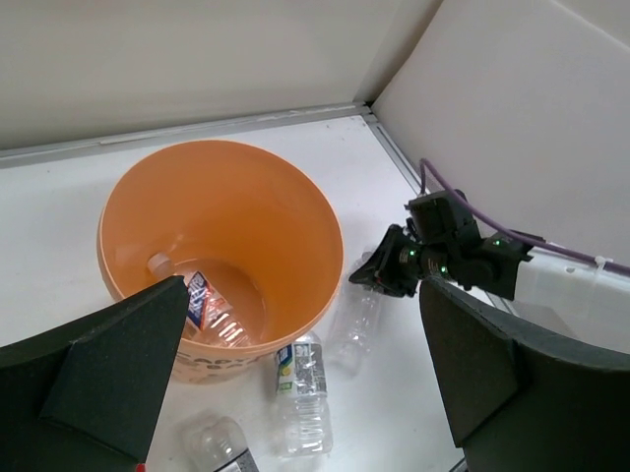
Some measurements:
how far away is the spot at pixel (314, 350) from the camera in this shot
(Unit: centimeters) Say it as you would aloud. Fifty-three centimetres
how far away is the spot at pixel (498, 65) from the camera in this shot
(Unit: centimeters) Say it as you would aloud. Seventy-four centimetres
how far away is the spot at pixel (340, 265) from the camera in this shot
(Unit: centimeters) Say it as you would aloud. Forty centimetres
how far away is the spot at pixel (270, 83) from the camera in this shot
(Unit: centimeters) Say it as you would aloud. Seventy-seven centimetres
how far away is the spot at pixel (546, 124) from the camera in this shot
(Unit: centimeters) Say it as you would aloud. Seventy centimetres
how far away is the spot at pixel (66, 328) from the camera in this shot
(Unit: centimeters) Say it as you would aloud. Nine centimetres
In this picture, how far from the camera is the spot at pixel (314, 281)? (Unit: centimeters) Say it as you would aloud. Forty-five centimetres
What is the Euclidean distance between the spot at pixel (314, 350) and the spot at pixel (314, 281)? (Unit: centimeters) Say it as you would aloud. Thirteen centimetres
